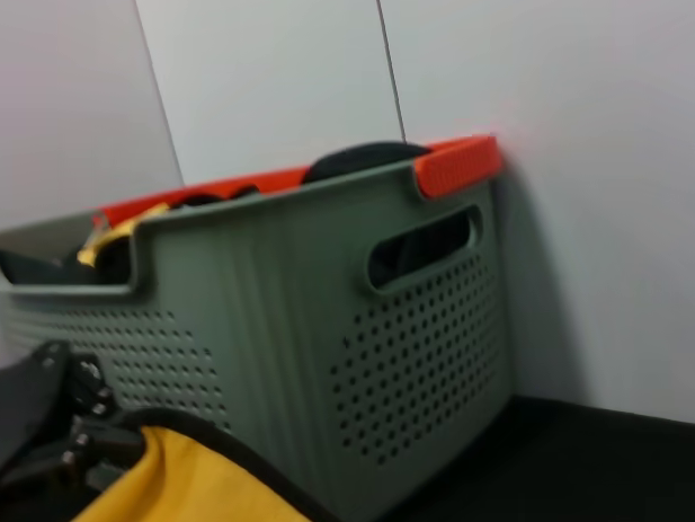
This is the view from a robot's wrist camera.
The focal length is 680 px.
What's the z-distance of the spot at pixel (301, 150) from the camera in m? Number only.

0.656

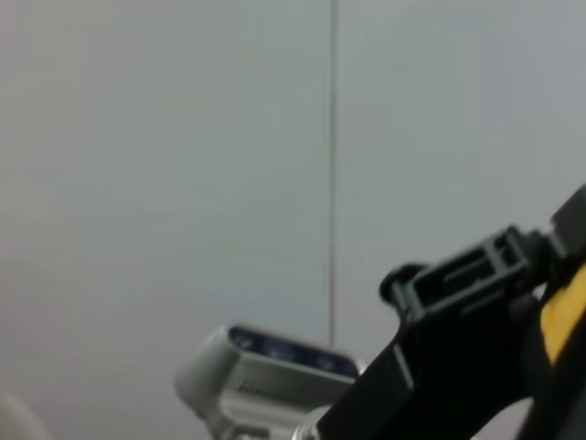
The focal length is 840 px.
What's the z-distance of the spot at pixel (231, 190) from the camera in m? Number only.

0.742

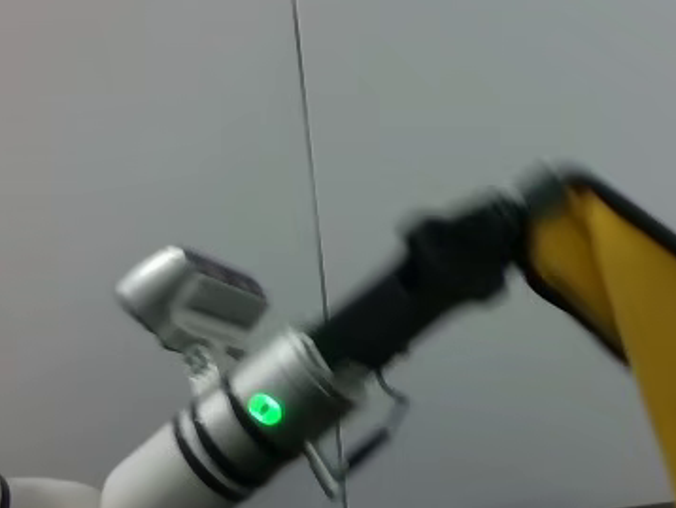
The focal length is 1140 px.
What's the z-distance of the spot at pixel (127, 91) from the camera in m? Number only.

0.800

